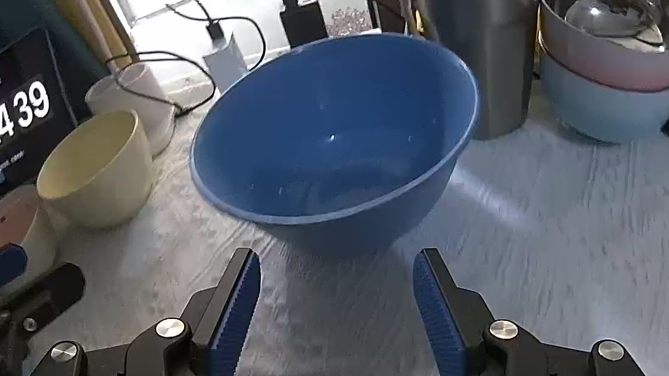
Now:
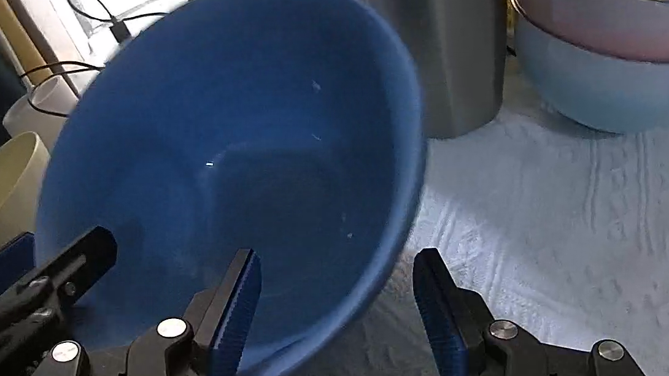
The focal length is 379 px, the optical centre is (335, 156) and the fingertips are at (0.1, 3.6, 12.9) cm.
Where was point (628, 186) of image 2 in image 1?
[618, 182]
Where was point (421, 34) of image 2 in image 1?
[473, 62]
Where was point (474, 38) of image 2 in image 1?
[511, 66]
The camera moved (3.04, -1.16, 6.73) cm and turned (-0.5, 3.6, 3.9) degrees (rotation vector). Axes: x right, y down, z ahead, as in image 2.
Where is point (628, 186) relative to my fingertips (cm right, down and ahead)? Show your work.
Same point in image 1: (618, 182)
Lens distortion: too large to triangulate
Depth: about 15.4 cm
Right of the camera: about 15.3 cm
Down from the camera: about 1.6 cm
Offset = (right, down, depth) - fingertips = (15.3, 1.6, 15.4) - (0.1, 3.6, 12.9) = (15.2, -2.0, 2.5) cm
Would closing now pinch that exact spot? no
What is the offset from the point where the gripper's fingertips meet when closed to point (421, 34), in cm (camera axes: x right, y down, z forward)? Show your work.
Same point in image 1: (473, 62)
Lens distortion: too large to triangulate
Depth: about 17.0 cm
Right of the camera: about 4.0 cm
Down from the camera: about -5.8 cm
Offset = (right, down, depth) - fingertips = (4.0, -5.8, 17.0) - (0.1, 3.6, 12.9) = (3.9, -9.4, 4.1) cm
Would closing now pinch that exact spot? no
